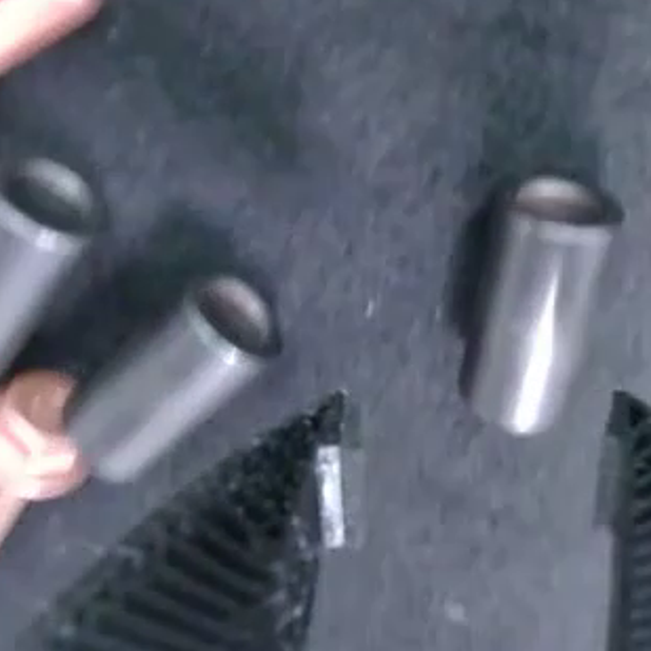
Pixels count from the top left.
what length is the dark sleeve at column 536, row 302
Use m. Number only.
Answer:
0.039
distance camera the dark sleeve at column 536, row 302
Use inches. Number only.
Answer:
5.4
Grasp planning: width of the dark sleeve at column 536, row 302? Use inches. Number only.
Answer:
0.7
